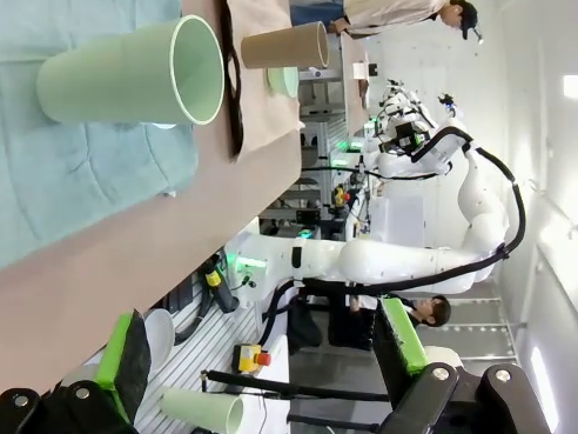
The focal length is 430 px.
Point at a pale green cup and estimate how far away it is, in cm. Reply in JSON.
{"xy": [158, 73], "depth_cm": 29.5}
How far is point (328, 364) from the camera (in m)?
4.034
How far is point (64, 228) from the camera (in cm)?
37.8
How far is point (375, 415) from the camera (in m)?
3.371
